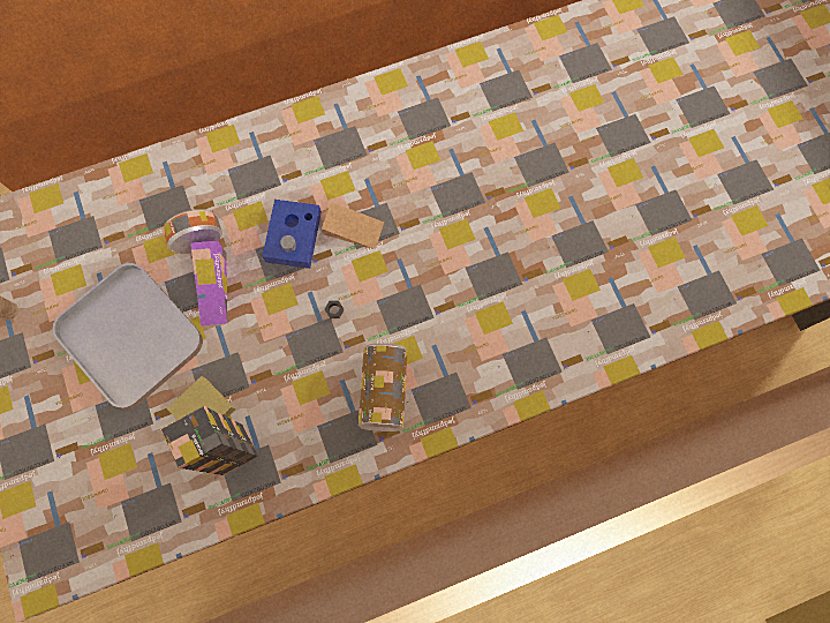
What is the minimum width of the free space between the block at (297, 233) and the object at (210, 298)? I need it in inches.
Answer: 2.5 inches
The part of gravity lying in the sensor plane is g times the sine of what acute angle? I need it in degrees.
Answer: 16 degrees
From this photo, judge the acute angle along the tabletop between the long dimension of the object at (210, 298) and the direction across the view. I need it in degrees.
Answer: 85 degrees
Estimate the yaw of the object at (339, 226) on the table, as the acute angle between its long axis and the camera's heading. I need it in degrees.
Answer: 74 degrees
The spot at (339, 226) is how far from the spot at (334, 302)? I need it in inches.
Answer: 4.9 inches
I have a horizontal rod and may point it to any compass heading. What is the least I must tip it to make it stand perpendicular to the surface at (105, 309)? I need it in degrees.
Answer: 90 degrees
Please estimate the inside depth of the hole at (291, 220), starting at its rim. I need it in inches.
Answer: 0.6 inches
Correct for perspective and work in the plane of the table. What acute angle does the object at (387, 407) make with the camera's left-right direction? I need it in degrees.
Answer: 87 degrees
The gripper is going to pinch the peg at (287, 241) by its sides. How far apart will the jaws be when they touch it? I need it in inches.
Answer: 0.9 inches
